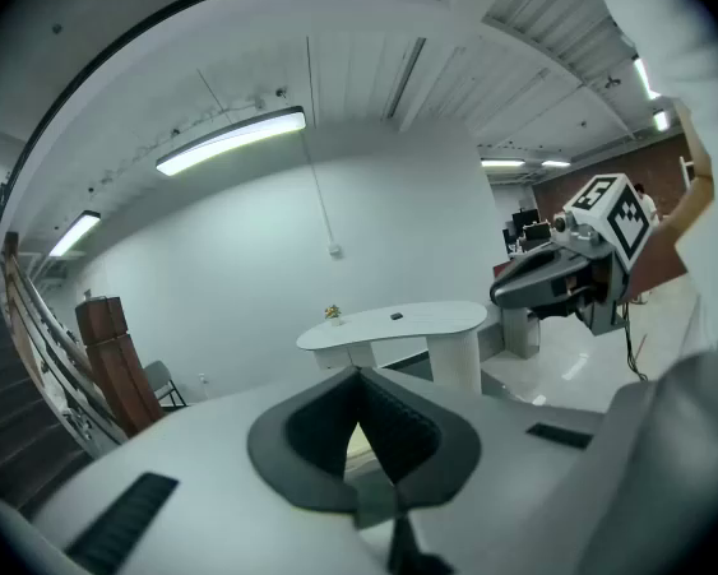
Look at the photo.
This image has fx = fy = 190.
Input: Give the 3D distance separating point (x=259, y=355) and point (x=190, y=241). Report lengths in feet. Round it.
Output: approx. 5ft
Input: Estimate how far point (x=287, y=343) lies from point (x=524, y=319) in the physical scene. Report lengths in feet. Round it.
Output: approx. 8ft
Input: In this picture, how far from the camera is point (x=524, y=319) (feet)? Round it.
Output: approx. 5ft
